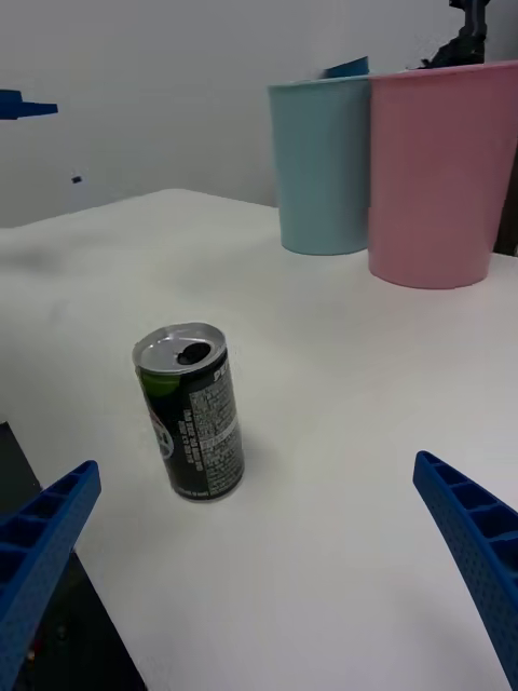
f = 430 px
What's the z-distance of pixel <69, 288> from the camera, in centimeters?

60 centimeters

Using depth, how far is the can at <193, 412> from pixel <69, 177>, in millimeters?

1470 millimeters

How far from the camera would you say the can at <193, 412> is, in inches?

9 inches

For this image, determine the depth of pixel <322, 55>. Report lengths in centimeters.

192 centimeters

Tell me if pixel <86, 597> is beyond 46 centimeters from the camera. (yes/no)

no

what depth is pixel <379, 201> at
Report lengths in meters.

0.49 meters

